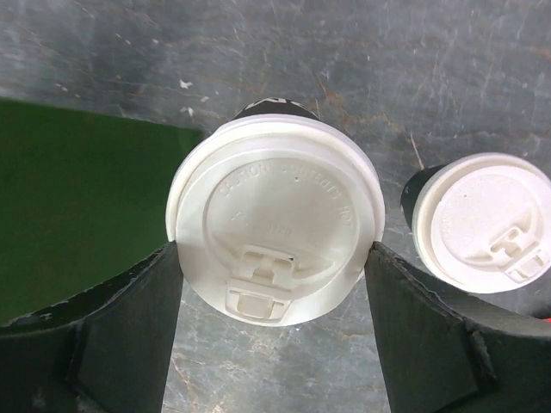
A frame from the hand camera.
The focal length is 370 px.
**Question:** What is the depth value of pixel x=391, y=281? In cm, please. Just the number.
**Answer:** 11.2

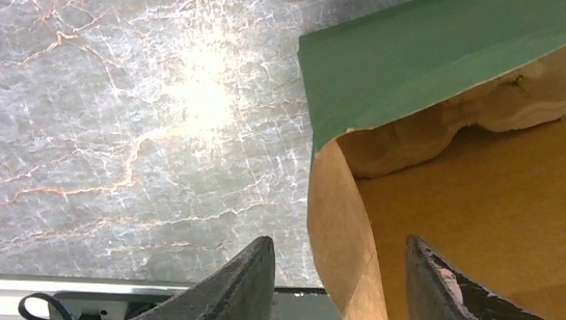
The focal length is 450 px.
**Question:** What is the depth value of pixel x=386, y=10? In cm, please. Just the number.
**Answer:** 34.6

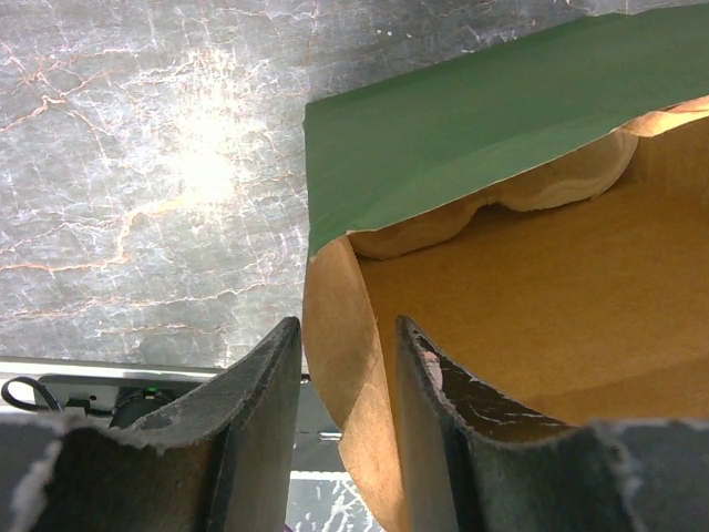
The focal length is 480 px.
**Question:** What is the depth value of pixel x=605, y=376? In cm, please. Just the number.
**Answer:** 18.8

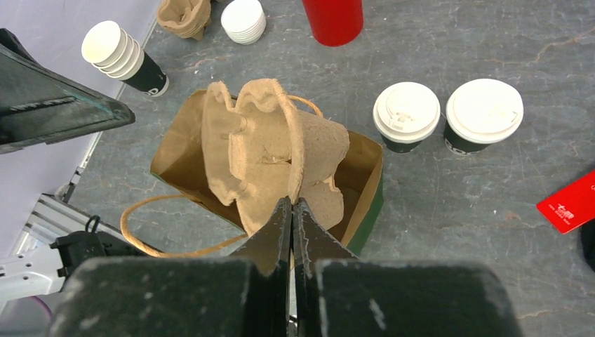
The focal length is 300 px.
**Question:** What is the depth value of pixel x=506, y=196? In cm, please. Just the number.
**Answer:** 45.9

